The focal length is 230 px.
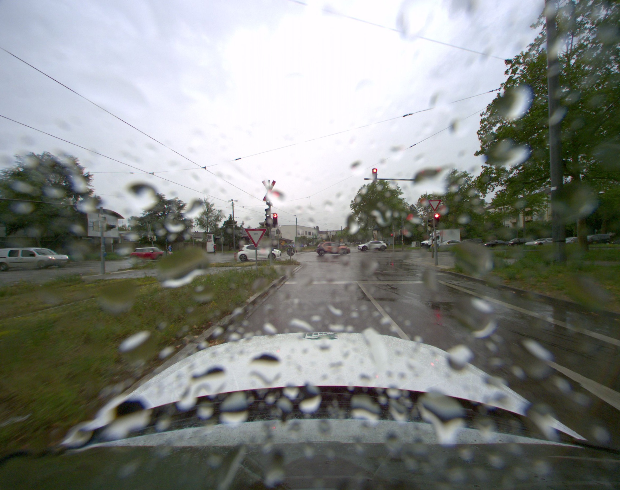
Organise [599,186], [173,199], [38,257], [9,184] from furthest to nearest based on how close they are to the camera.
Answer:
[173,199]
[599,186]
[9,184]
[38,257]

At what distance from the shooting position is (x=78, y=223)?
4359 centimetres

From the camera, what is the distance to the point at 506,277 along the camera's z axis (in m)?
8.02

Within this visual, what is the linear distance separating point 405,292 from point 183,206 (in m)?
87.2

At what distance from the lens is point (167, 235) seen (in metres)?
49.8

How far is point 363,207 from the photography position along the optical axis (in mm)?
54165

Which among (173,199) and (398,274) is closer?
(398,274)

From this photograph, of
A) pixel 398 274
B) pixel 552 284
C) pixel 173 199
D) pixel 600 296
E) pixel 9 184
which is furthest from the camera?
pixel 173 199

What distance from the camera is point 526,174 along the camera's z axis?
15.5m

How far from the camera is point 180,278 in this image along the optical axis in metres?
10.5

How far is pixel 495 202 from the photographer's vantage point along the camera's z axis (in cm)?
4260

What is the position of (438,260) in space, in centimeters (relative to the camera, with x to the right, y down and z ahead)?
(915, 108, 1635)

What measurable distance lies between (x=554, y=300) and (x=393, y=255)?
17.2m

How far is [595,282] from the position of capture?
6078 mm

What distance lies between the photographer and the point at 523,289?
6.69 m

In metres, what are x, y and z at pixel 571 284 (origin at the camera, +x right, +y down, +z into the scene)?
(7.27, 1.08, 6.32)

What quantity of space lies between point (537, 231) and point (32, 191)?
96.3m

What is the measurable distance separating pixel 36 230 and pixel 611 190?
9879 centimetres

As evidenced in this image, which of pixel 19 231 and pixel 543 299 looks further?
pixel 19 231

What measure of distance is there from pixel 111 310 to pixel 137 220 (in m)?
81.3

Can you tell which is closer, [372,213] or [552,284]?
[552,284]

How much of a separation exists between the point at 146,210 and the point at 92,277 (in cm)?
7505

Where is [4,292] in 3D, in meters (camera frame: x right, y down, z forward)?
(-10.12, 1.57, 7.99)
